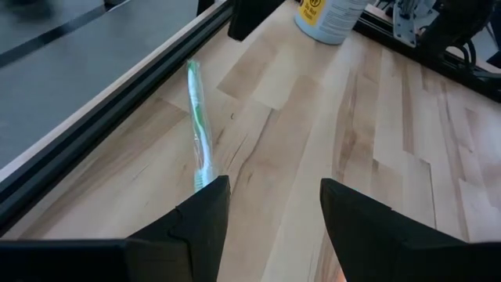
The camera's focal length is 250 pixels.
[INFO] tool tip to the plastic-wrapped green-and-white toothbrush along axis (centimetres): 11.1
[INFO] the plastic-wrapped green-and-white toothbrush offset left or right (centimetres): 5.3 to the left
